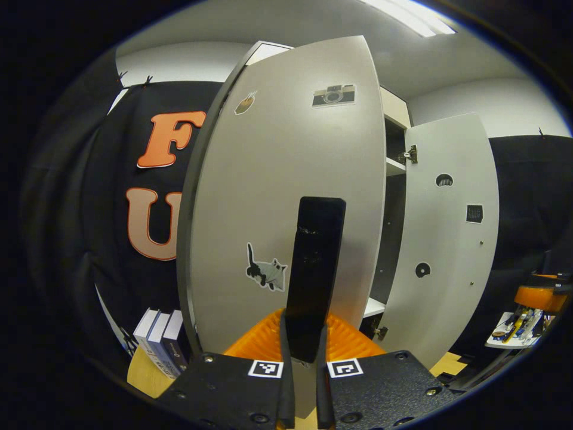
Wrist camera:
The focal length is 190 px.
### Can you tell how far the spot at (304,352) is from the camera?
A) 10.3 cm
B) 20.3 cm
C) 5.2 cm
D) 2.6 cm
A

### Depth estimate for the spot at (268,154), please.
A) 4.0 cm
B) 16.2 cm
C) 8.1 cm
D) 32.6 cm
B

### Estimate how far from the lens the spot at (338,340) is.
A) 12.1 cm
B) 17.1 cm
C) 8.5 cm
C

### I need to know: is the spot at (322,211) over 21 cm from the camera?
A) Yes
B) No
B

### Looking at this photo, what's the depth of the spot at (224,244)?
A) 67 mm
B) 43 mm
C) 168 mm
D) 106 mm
C

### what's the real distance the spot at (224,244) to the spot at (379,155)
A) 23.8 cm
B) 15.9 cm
B

